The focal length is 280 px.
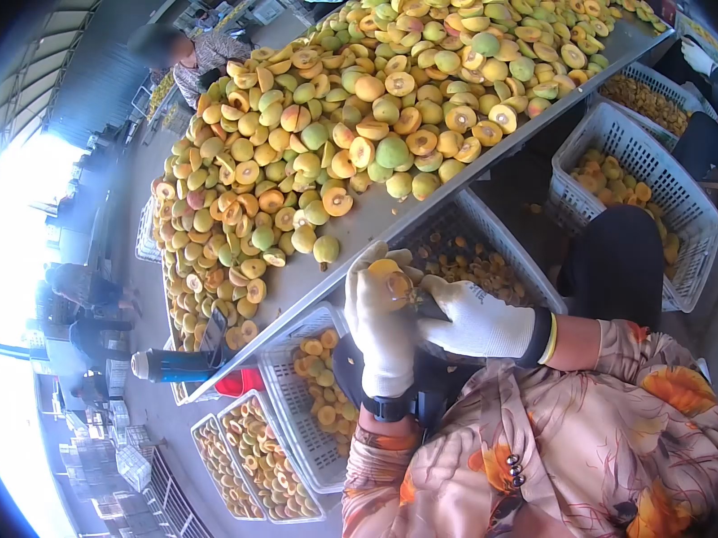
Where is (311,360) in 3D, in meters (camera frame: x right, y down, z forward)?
(-0.158, 0.301, 0.874)

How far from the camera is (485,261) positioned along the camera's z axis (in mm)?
787

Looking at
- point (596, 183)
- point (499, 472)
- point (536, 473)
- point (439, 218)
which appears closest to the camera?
point (536, 473)

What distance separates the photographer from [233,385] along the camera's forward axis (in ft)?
3.429

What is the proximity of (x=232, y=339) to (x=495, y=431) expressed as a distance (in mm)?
687

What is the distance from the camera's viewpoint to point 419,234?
92.5cm

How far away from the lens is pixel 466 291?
10.87 inches

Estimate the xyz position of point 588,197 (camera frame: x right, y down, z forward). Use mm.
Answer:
(539, -176, 470)

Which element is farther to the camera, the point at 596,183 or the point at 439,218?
the point at 439,218

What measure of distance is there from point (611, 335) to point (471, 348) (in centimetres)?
16.9

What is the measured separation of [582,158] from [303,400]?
129.6 cm

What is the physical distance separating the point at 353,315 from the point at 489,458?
21.0 cm

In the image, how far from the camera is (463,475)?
192mm

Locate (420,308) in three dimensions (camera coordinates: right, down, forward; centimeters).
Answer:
(6.6, 4.2, 29.0)

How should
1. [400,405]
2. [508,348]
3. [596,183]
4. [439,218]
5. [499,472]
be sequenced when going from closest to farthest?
1. [499,472]
2. [508,348]
3. [400,405]
4. [596,183]
5. [439,218]

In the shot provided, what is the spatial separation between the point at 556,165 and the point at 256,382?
115.3 cm

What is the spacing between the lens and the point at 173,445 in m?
1.660

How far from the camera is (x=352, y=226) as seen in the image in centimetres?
60.3

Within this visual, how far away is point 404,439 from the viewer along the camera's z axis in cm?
29.9

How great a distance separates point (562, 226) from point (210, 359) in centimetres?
114.0

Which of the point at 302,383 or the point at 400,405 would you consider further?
the point at 302,383

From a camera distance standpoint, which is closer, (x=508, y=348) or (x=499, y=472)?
(x=499, y=472)

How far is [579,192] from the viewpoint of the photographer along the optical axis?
48.6 centimetres
